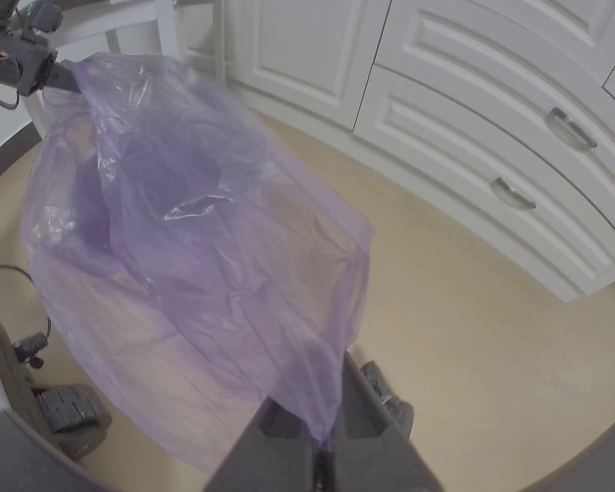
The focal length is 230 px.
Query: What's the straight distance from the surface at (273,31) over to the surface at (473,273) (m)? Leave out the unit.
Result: 0.769
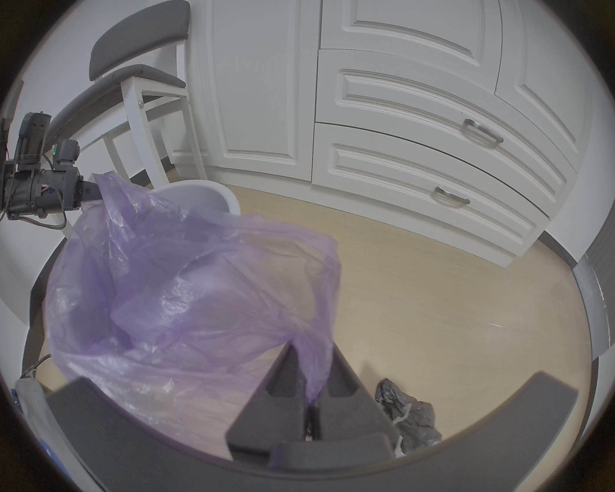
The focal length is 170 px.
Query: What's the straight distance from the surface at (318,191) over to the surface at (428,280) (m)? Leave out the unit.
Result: 0.416
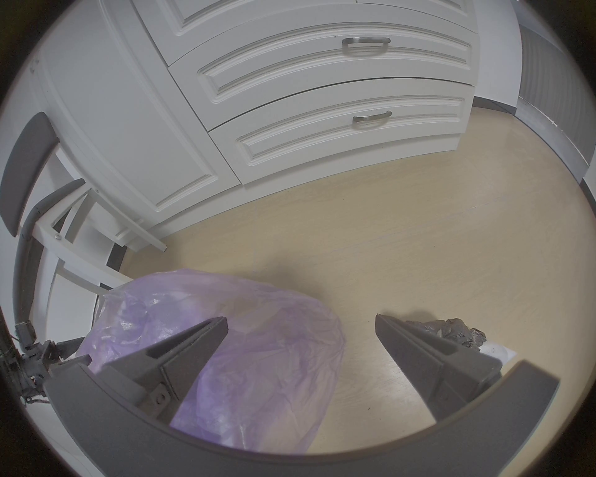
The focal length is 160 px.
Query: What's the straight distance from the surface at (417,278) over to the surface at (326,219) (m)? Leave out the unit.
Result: 0.252
